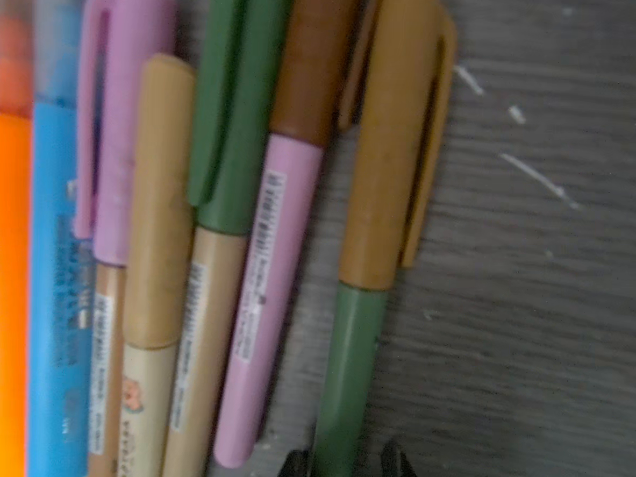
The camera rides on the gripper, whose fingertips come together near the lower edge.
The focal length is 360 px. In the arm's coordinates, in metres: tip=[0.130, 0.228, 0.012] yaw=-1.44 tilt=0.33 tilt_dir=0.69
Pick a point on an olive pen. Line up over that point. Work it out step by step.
Olive pen: at (345, 372)
Where the gripper would land: (346, 467)
Gap right in the picture: about 0.001 m
Gap up in the picture: about 0.028 m
Picture right, in the arm's axes = (cos(yaw), sin(yaw)) = (cos(-1.44), sin(-1.44)) = (0.130, -0.991)
Picture up, in the arm's axes = (-sin(yaw), cos(yaw)) = (0.991, 0.130)
Move = gap right * picture right + gap up * picture up = 0.001 * (0.130, -0.991) + 0.028 * (0.991, 0.130) = (0.028, 0.003) m
New position = tip + move = (0.130, 0.228) + (0.028, 0.003) = (0.158, 0.231) m
Length of the move = sqrt(0.028^2 + 0.003^2) = 0.028 m
Lined up to begin with (within 0.02 m)? 0.028 >= 0.02, so no
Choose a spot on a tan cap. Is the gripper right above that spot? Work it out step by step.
Tan cap: at (391, 130)
Where the gripper would land: (346, 467)
Gap right in the picture: about 0.010 m
Gap up in the picture: about 0.078 m
Picture right, in the arm's axes = (cos(yaw), sin(yaw)) = (cos(-1.44), sin(-1.44)) = (0.130, -0.991)
Picture up, in the arm's axes = (-sin(yaw), cos(yaw)) = (0.991, 0.130)
Move = gap right * picture right + gap up * picture up = 0.010 * (0.130, -0.991) + 0.078 * (0.991, 0.130) = (0.079, 0.000) m
New position = tip + move = (0.130, 0.228) + (0.079, 0.000) = (0.209, 0.228) m
Length of the move = sqrt(0.079^2 + 0.000^2) = 0.079 m
Lined up (within 0.02 m)? 0.079 >= 0.02, so no
